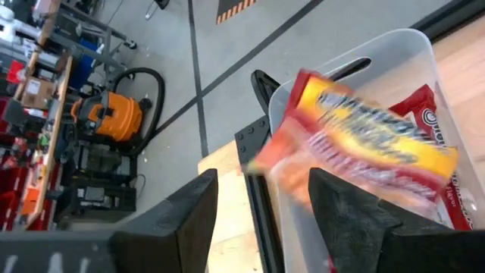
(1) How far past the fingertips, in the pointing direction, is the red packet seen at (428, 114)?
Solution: About 9.4 cm, forward only.
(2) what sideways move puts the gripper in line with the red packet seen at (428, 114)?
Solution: That's 13.7 cm right.
